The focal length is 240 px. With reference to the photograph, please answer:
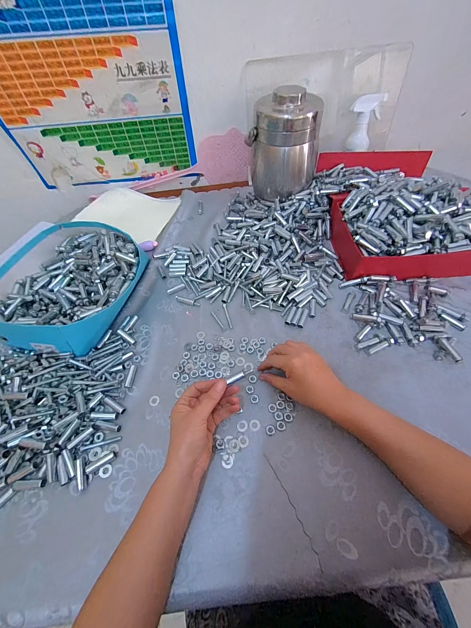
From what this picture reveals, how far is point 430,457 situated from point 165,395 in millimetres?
366

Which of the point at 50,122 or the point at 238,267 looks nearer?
the point at 238,267

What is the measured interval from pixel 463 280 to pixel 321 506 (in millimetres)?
507

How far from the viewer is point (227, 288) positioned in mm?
510

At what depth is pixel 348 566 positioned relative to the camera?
278 millimetres

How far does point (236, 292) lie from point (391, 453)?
1.173 feet

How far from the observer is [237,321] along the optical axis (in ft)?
1.54

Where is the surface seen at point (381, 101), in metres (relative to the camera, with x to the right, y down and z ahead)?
(0.360, -0.524, 0.593)

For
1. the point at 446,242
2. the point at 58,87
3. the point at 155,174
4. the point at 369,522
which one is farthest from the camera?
the point at 155,174

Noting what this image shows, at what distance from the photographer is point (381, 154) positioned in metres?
0.69

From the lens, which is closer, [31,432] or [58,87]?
[31,432]

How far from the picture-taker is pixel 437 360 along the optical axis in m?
0.40

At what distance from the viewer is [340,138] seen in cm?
66.5

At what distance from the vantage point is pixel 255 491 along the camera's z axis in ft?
1.05

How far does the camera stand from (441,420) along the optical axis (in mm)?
354

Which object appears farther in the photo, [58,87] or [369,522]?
[58,87]

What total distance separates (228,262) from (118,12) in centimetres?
53.3

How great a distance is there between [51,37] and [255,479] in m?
0.90

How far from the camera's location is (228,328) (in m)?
0.46

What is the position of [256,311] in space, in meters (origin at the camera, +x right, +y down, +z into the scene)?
(0.042, -0.006, 0.480)

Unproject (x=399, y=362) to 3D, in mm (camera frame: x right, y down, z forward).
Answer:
(276, 81, 405)

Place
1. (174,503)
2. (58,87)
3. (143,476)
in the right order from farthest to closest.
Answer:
(58,87) → (143,476) → (174,503)

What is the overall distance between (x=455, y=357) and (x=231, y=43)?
77.7cm
